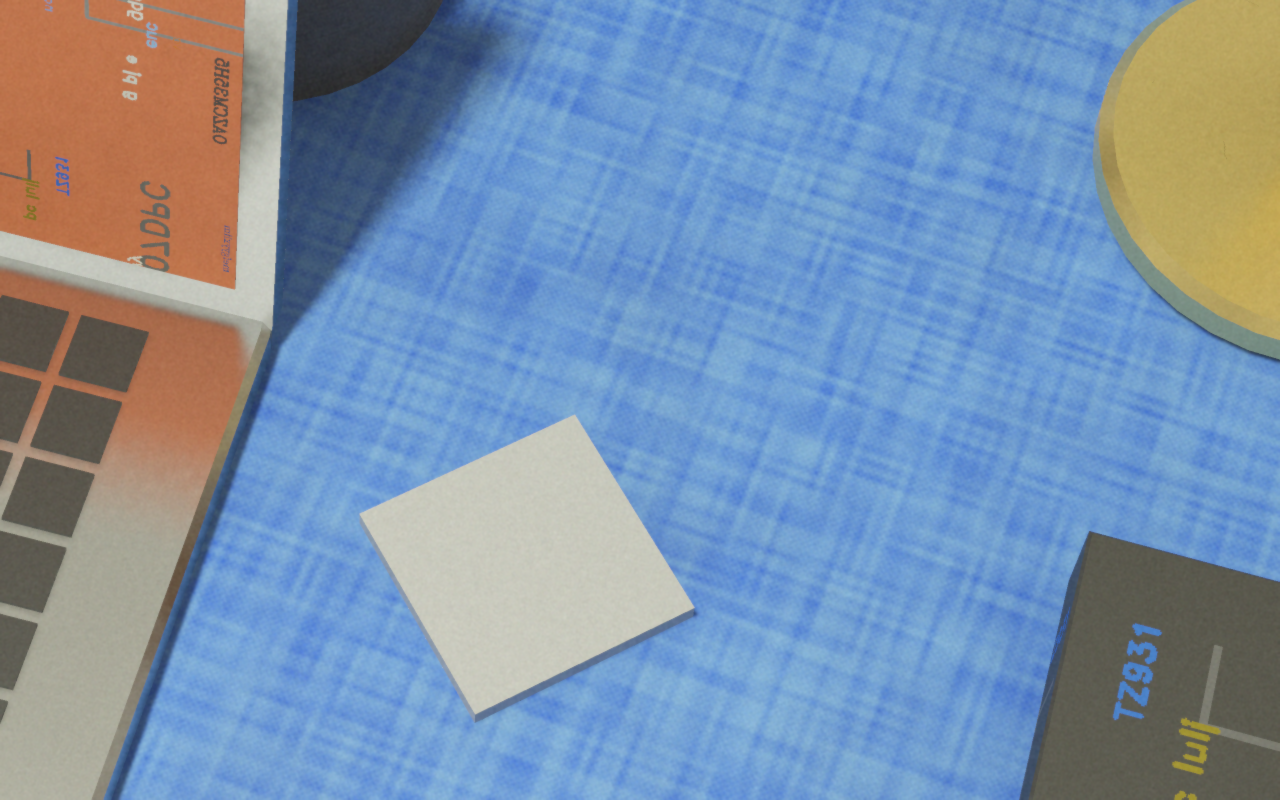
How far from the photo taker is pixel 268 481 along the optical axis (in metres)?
0.739

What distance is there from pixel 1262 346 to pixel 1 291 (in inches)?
11.55

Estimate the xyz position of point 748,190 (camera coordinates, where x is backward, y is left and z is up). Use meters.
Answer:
(-0.786, -0.026, 0.051)

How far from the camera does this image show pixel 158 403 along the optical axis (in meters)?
0.734

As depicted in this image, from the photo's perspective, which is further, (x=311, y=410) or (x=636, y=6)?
(x=636, y=6)

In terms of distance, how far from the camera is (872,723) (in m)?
0.720

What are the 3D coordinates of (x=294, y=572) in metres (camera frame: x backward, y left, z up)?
(-0.729, 0.077, -0.039)

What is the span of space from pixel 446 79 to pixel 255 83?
111mm

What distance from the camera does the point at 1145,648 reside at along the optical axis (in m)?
0.703

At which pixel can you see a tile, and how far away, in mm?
(525, 567), 728 mm

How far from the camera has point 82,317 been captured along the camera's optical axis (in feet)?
2.435

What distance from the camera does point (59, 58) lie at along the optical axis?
69.9cm

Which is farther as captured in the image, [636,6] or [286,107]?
[636,6]

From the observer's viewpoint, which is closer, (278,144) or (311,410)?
(278,144)

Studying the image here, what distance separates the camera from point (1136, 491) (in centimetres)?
75.3

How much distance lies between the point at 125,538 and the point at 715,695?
13.5cm

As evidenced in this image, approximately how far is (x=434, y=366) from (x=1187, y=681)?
0.616 ft

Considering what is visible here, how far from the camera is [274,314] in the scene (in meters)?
0.745
